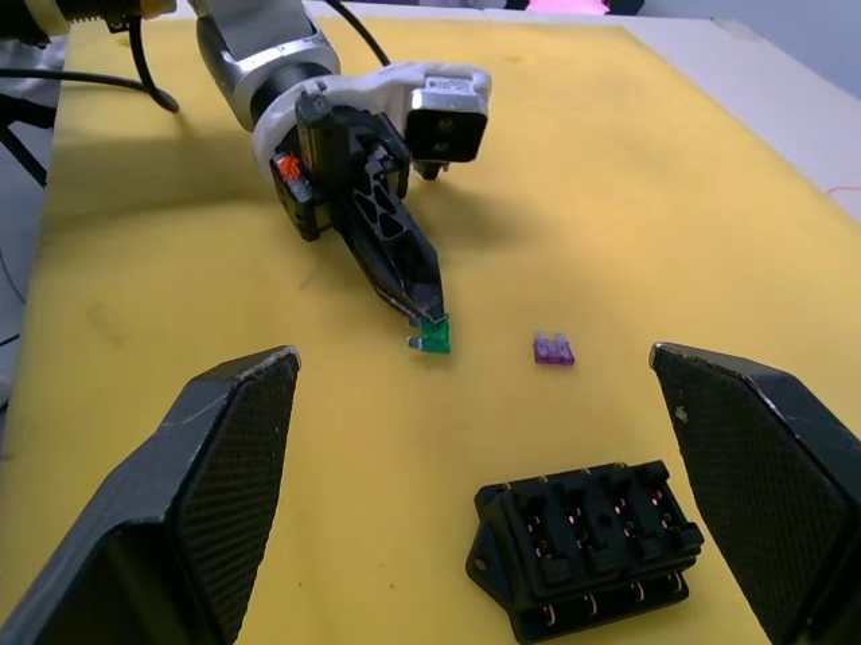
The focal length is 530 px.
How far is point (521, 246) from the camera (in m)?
0.299
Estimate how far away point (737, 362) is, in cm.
8.4
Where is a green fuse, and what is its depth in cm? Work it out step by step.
Location: (436, 336)
Opposite edges: (410, 336), (449, 334)
Span in the image = √((449 - 410)² + (336 - 334)²) = 39 px
Real span ≈ 1.8 cm
Distance from the camera = focal length · real span / span in the image = 530 · 1.8 / 39 = 24.5 cm
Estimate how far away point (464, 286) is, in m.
0.267
